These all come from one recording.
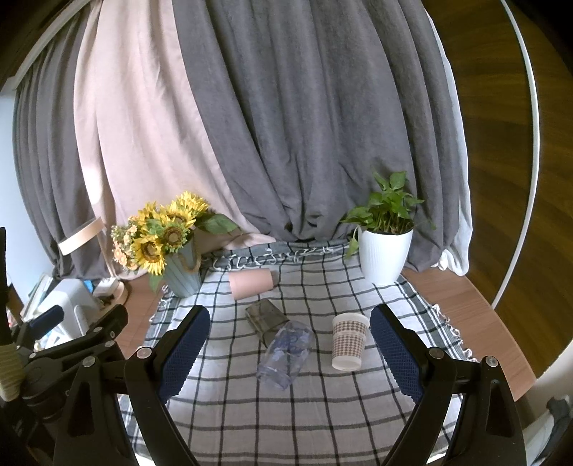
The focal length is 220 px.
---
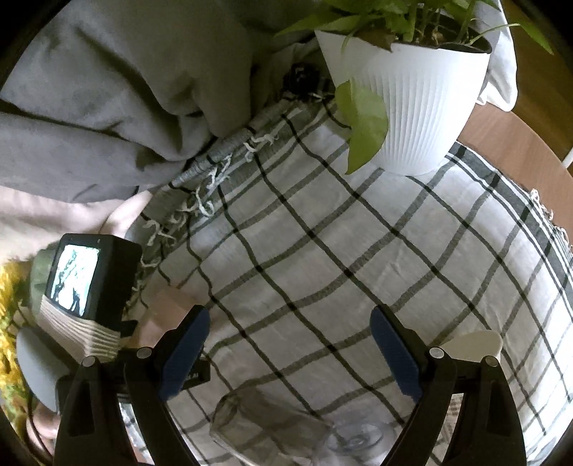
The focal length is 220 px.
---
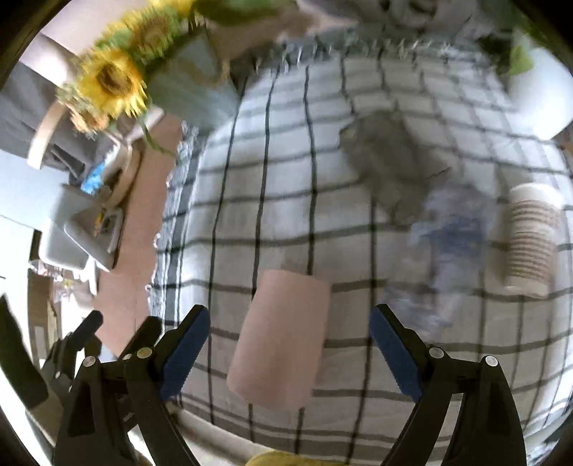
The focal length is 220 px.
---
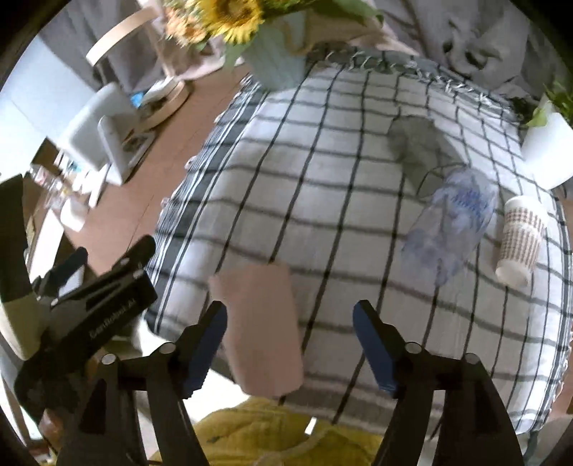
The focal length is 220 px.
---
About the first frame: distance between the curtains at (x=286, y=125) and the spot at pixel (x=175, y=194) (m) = 0.38
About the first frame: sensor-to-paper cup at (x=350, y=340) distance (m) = 0.34
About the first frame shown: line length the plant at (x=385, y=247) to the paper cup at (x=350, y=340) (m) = 0.23
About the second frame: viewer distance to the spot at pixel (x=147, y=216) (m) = 0.26
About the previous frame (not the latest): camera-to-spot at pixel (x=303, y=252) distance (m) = 0.22
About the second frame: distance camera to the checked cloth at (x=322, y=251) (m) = 0.21
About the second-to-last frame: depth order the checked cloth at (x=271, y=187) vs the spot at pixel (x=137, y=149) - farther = spot at pixel (x=137, y=149)
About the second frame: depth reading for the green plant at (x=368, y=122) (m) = 0.10
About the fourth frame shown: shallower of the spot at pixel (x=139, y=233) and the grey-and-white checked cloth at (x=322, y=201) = grey-and-white checked cloth at (x=322, y=201)
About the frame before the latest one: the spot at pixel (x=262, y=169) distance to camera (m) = 0.26
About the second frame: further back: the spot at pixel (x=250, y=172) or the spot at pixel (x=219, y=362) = spot at pixel (x=250, y=172)
